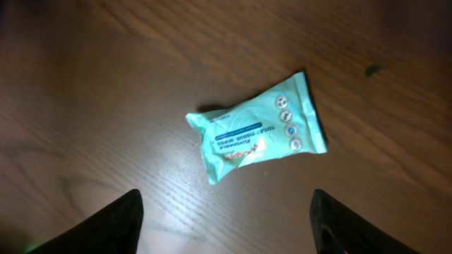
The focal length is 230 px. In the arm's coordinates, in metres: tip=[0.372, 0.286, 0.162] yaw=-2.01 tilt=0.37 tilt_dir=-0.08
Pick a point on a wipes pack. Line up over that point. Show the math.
Wipes pack: at (263, 130)
Going straight down, the gripper lands at: (244, 148)
Offset right in the image ≈ 0.020 m
Offset up in the image ≈ 0.019 m
Image right, in the arm's axes = (cos(yaw), sin(yaw)) = (cos(-2.01), sin(-2.01)) = (-0.425, -0.905)
Image up, in the arm's axes = (-sin(yaw), cos(yaw)) = (0.905, -0.425)
Move = offset right × image right + offset up × image up = 0.020 × (-0.425, -0.905) + 0.019 × (0.905, -0.425) = (0.009, -0.026) m
Goal = tip + move = (0.372, 0.286) + (0.009, -0.026) = (0.381, 0.260) m
Length of the move = √(0.009² + (-0.026)²) = 0.028 m
Lined up already (within 0.02 m)? 0.028 ≥ 0.02, so no
